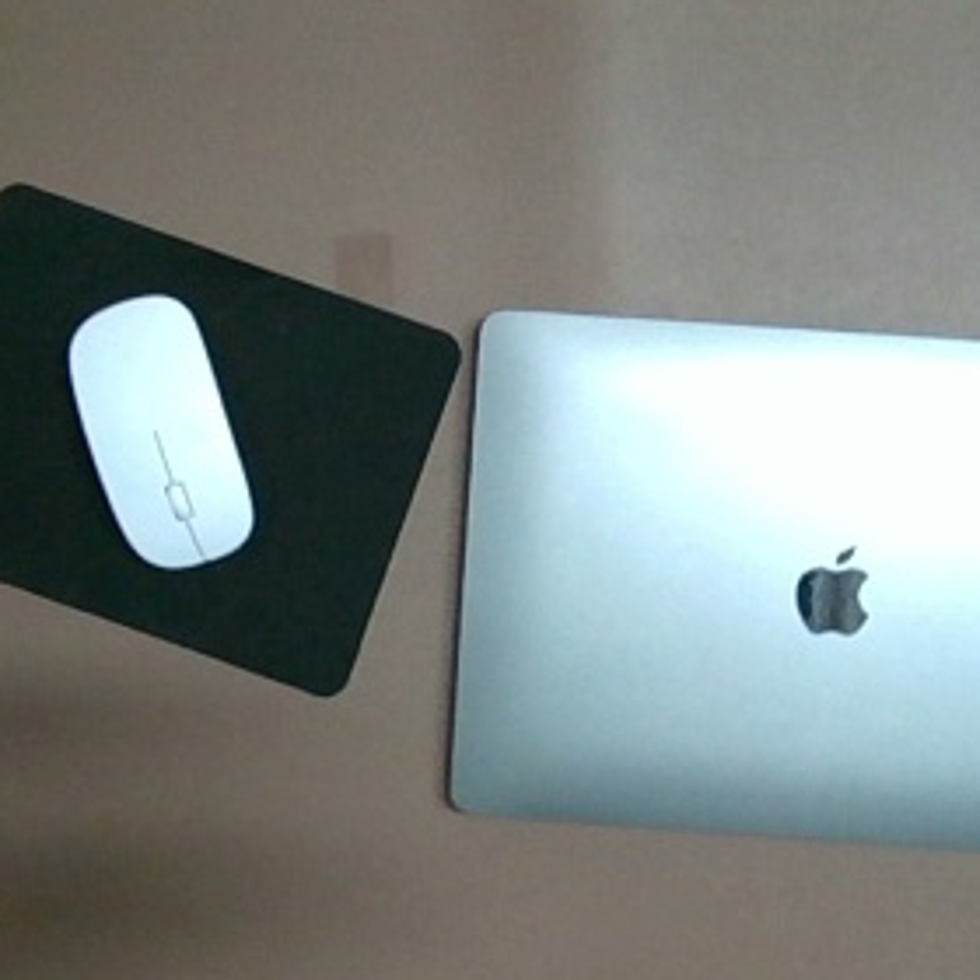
To keep the laptop from colliding with the mouse, which sideways direction in the image should it not be moved, left or right? left
If a gradient fades the image to black at its bottom edge, which of the mouse or the laptop would be dimmed more? the laptop
To shift the view from the mouse toward the laptop, should the camera pan right or left? right
With a dark bar growing down from the image's top, would the mouse stay uncovered longer than the laptop? no
In the sentence 'the laptop is ___ than the mouse', which word makes the sentence false, smaller or bigger? smaller
If the mouse and the laptop were each laid flat in a case, which would need the longer case, the mouse or the laptop? the laptop
